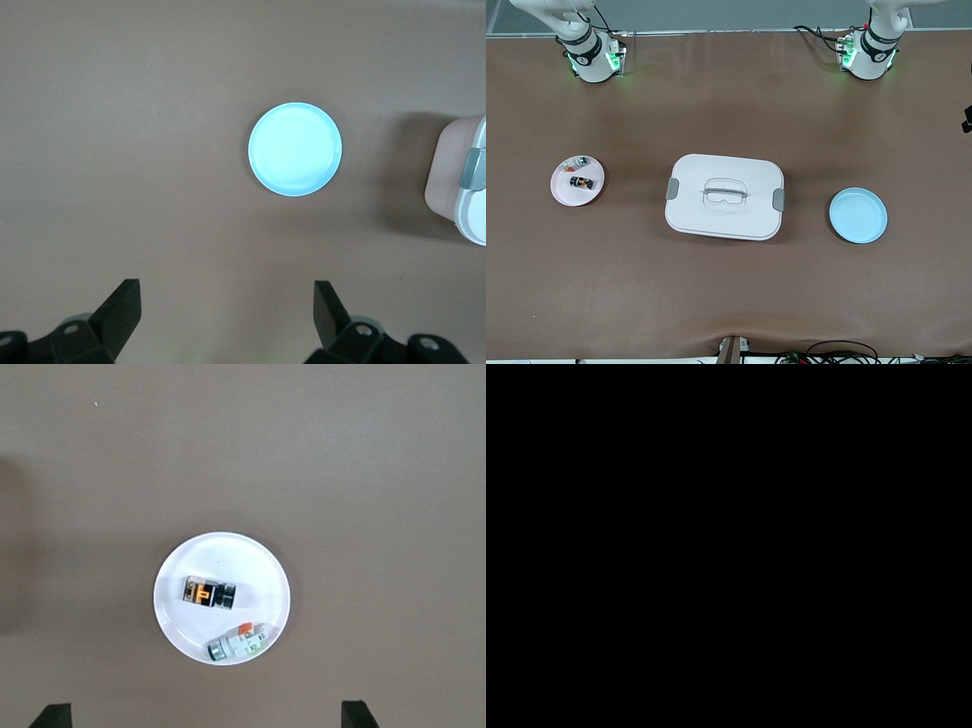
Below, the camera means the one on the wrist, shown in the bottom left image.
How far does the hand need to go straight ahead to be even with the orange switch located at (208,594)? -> 17.2 in
